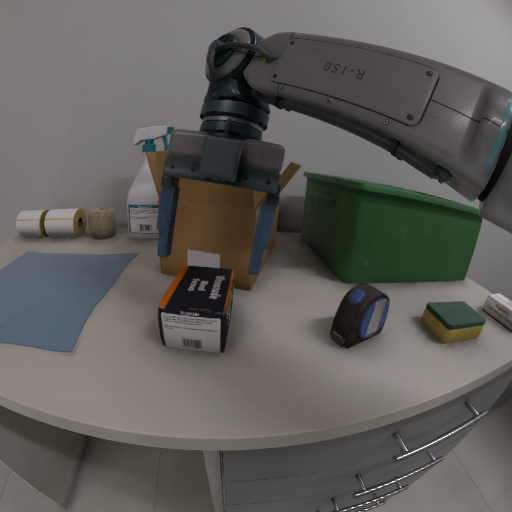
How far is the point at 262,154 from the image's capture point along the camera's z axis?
0.728 ft

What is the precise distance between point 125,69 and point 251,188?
2.112 feet

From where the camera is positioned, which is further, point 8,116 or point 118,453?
point 118,453

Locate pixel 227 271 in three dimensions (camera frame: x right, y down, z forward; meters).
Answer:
(-0.037, 0.020, 0.327)

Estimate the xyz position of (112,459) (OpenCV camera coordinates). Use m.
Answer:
(-0.595, 0.844, 0.707)

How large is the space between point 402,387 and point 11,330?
46.4cm

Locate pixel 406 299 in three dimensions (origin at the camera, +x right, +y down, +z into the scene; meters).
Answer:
(0.264, 0.076, 0.393)

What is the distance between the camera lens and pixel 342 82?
0.136 metres

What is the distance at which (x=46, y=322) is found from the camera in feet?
0.804

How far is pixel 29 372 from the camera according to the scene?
16.9 centimetres

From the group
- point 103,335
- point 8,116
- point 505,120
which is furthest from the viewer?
point 8,116

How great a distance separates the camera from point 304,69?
15.2 cm

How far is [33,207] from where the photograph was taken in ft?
1.984

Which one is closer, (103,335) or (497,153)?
(497,153)

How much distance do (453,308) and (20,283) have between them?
71.0 centimetres

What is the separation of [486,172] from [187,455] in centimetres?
120.5

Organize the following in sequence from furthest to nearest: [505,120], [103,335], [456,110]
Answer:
1. [103,335]
2. [456,110]
3. [505,120]

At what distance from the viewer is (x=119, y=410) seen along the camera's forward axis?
166 mm

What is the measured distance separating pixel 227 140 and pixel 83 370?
256 millimetres

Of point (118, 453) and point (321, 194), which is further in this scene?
point (118, 453)

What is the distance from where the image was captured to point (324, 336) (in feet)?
0.966

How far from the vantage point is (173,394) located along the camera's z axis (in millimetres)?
195

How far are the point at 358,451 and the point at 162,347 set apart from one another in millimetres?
281
